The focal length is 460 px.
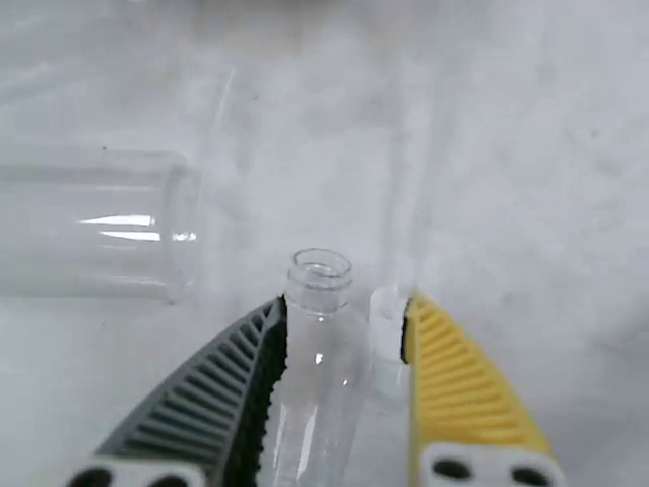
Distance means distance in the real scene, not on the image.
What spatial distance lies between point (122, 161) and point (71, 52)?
34 millimetres

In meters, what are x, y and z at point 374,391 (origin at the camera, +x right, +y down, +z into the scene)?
(0.020, 0.060, 0.185)

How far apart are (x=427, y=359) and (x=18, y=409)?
0.17 metres

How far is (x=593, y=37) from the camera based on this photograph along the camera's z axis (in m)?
0.14

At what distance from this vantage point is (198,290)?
0.551 ft

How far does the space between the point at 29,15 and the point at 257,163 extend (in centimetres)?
7.8

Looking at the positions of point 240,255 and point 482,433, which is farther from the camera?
point 240,255

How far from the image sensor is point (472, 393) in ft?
0.31

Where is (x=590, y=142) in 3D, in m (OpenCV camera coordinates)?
(0.086, -0.033, 0.149)

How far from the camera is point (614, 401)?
0.19m

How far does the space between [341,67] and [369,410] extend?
0.13 meters

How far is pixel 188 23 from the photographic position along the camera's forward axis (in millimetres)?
136

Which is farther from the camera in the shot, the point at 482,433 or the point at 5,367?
the point at 5,367

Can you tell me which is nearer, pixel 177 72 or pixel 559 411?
pixel 177 72

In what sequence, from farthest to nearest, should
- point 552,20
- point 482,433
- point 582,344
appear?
point 582,344, point 552,20, point 482,433

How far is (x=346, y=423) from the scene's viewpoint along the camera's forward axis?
19.1cm

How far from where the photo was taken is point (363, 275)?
16.6 centimetres

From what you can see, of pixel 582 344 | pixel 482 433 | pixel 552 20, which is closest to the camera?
pixel 482 433

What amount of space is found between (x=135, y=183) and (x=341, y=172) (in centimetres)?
6.9

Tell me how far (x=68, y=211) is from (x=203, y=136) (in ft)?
0.18

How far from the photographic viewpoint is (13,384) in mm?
182

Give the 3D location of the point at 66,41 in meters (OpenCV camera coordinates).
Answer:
(-0.077, -0.060, 0.138)

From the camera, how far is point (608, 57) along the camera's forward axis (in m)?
0.14
